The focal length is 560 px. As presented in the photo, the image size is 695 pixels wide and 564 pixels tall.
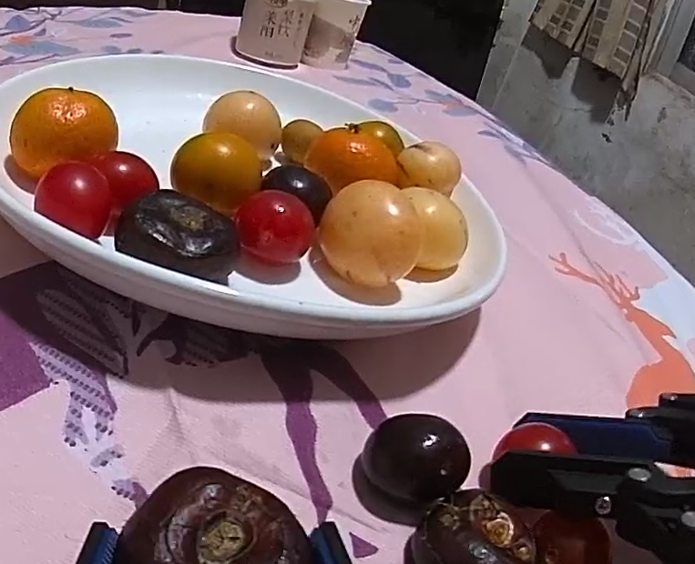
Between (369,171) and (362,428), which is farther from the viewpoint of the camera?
(369,171)

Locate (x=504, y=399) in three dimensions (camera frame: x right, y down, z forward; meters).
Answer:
(0.066, 0.046, 0.224)

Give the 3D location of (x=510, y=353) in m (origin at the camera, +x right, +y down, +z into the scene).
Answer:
(0.076, 0.030, 0.252)

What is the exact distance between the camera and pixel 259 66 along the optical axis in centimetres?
51.4

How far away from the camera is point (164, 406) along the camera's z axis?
6.23 inches

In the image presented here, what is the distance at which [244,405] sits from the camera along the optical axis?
170 mm

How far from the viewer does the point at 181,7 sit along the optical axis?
122.6 cm

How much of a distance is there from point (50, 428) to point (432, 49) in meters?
1.71

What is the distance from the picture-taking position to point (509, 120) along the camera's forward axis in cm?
179.3

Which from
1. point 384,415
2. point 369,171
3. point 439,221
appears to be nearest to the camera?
point 384,415

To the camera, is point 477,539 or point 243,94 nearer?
point 477,539

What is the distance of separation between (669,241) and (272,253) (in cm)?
151.5

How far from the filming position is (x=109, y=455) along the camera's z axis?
0.14 meters

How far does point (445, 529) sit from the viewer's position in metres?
0.14

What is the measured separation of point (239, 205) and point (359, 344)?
0.07 m

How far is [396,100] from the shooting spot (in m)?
0.54

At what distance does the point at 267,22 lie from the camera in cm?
49.2

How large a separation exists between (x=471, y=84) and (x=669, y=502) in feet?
6.08

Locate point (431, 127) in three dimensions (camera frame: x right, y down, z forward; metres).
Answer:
(0.080, -0.142, 0.498)

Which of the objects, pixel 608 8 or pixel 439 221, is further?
pixel 608 8

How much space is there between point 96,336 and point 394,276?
0.12m

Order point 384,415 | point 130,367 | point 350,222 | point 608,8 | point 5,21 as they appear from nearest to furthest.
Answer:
1. point 130,367
2. point 384,415
3. point 350,222
4. point 5,21
5. point 608,8

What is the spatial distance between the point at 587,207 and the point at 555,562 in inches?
15.95
